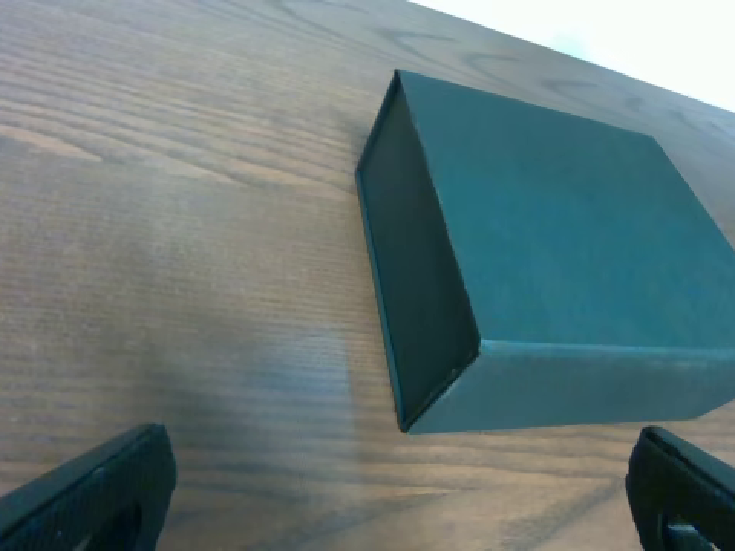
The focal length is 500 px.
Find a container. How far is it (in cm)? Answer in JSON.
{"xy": [576, 276], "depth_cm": 22.3}
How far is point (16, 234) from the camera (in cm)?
22.7
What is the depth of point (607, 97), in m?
0.608
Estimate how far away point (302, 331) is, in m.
0.252
